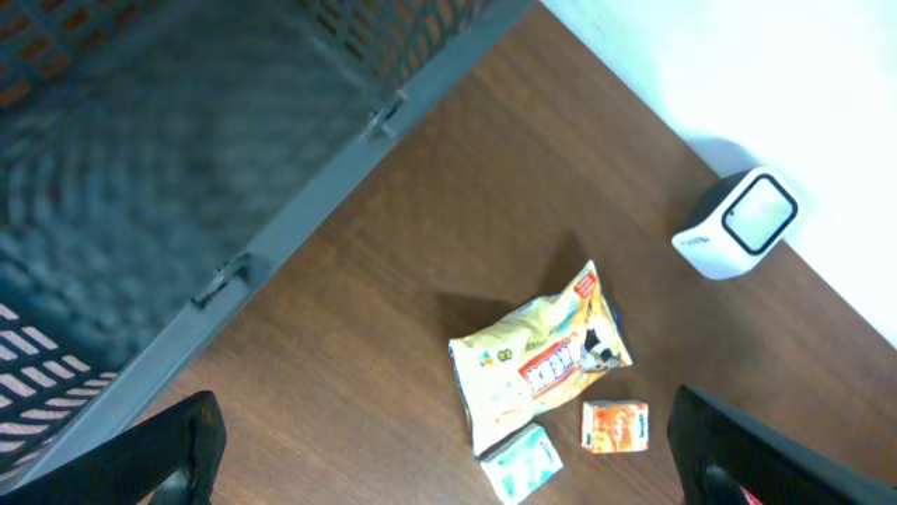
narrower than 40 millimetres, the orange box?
Nope.
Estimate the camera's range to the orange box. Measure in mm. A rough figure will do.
524 millimetres.
